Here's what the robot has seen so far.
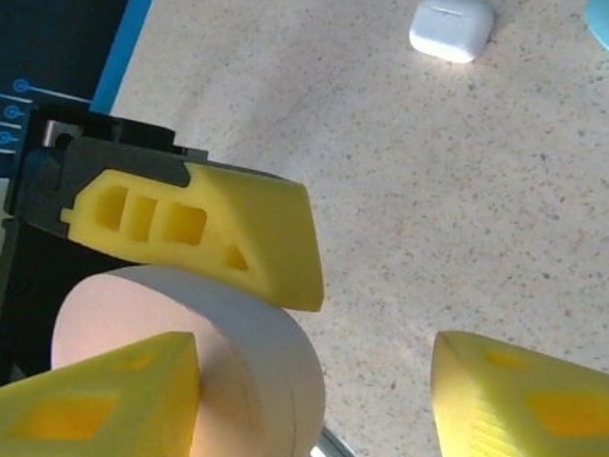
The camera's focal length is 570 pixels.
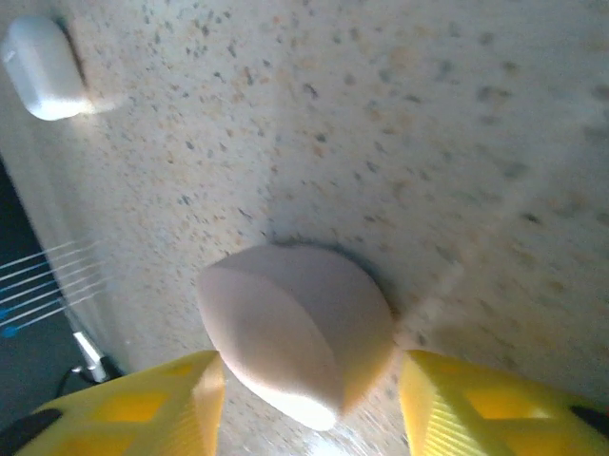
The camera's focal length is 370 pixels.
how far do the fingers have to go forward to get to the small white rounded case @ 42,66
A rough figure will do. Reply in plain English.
In the pointing direction, the distance still to close between the jaws and the small white rounded case @ 42,66 is 114 millimeters.
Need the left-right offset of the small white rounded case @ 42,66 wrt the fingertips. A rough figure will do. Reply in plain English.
The left/right displacement of the small white rounded case @ 42,66 relative to the tool tip is 121 millimeters to the left.
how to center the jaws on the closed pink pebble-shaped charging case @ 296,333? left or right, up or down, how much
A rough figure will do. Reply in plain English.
Centering the claw on the closed pink pebble-shaped charging case @ 296,333 means moving it 3 millimeters to the left and 17 millimeters up.
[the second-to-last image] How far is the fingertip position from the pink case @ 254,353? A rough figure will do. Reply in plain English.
The gap between the jaw tips and the pink case @ 254,353 is about 11 millimeters.
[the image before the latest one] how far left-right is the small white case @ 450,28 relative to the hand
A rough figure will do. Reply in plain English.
The sideways correction needed to align the end effector with the small white case @ 450,28 is 98 millimeters to the right.
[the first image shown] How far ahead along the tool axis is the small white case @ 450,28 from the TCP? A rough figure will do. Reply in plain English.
Moving straight along its axis, the tool tip reaches the level of the small white case @ 450,28 after 325 millimeters.
